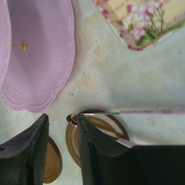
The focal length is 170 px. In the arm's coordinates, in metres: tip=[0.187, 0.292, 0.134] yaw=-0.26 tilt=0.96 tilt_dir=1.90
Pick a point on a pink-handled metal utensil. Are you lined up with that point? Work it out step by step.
Pink-handled metal utensil: at (167, 112)
Going straight down, the gripper lands at: (116, 100)
Offset right in the image ~ 0.065 m
Offset up in the image ~ -0.008 m
Image right, in the arm's axes = (cos(yaw), sin(yaw)) = (cos(-0.26), sin(-0.26)) = (0.966, -0.257)
Image up, in the arm's axes = (-sin(yaw), cos(yaw)) = (0.257, 0.966)
Move = offset right * image right + offset up * image up = 0.065 * (0.966, -0.257) + (-0.008) * (0.257, 0.966) = (0.061, -0.024) m
New position = tip + move = (0.187, 0.292) + (0.061, -0.024) = (0.248, 0.268) m
Distance to move = sqrt(0.061**2 + (-0.024)**2) = 0.066 m
Lined up (within 0.02 m)? 0.066 >= 0.02, so no
